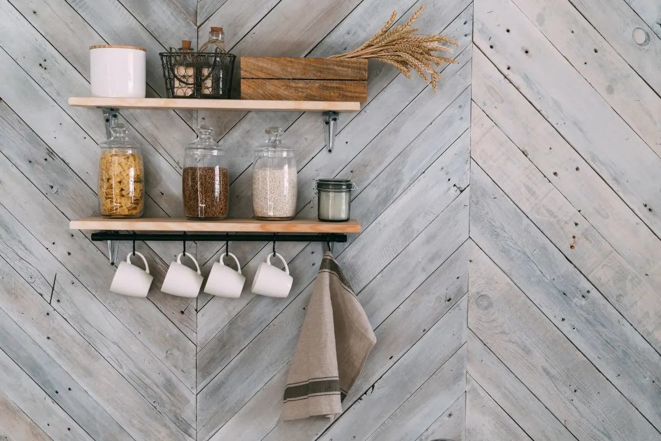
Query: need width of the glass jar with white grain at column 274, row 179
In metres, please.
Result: 0.11
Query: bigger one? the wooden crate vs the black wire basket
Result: wooden crate
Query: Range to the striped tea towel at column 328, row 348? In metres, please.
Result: 2.06
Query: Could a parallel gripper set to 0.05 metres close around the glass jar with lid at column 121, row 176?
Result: No.
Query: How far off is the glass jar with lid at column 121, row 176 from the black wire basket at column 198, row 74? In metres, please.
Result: 0.33
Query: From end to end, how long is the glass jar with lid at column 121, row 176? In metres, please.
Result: 0.24
